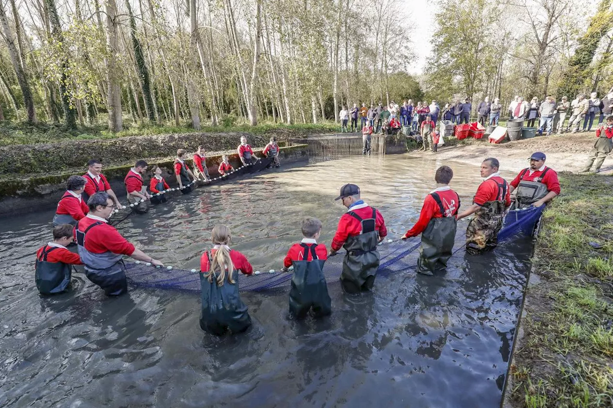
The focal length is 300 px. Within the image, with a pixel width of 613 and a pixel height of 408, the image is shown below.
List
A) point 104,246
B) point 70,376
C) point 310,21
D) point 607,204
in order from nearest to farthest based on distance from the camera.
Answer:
1. point 70,376
2. point 104,246
3. point 607,204
4. point 310,21

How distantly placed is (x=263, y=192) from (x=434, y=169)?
341 inches

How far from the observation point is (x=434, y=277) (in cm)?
467

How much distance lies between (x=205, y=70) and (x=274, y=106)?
1572cm

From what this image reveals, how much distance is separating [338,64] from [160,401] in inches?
1215

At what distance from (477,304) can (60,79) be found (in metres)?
15.3

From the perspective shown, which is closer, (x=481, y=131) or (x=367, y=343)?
(x=367, y=343)

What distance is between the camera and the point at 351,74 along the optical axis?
113 feet

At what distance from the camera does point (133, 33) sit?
1634 cm

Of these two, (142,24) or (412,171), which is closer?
(412,171)

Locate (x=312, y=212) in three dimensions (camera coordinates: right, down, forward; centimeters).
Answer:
(17, 23, 817)

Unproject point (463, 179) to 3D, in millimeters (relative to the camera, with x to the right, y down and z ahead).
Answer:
(6271, -964, 11817)

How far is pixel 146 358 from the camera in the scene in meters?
3.25

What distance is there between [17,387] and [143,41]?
18362mm

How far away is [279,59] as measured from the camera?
26.3 meters

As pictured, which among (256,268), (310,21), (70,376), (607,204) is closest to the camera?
(70,376)

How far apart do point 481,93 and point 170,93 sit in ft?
110

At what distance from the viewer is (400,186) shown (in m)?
10.8

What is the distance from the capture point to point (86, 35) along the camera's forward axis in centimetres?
1124

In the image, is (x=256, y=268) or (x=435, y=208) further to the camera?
(x=256, y=268)

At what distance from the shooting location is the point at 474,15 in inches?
968

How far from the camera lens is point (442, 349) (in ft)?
10.6

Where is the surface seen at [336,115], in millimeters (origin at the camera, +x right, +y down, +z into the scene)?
(3106, -9211, 30659)
